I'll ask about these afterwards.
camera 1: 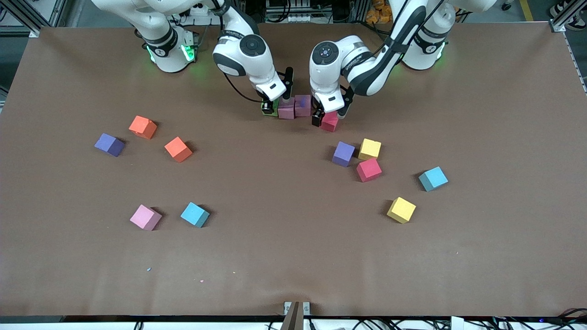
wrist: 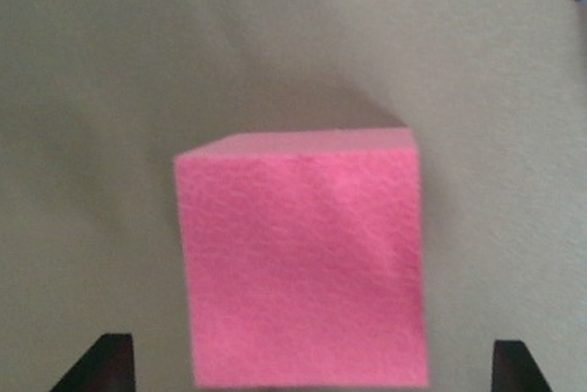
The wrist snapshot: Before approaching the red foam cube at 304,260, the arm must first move 0.001 m to the left and 0.034 m up.
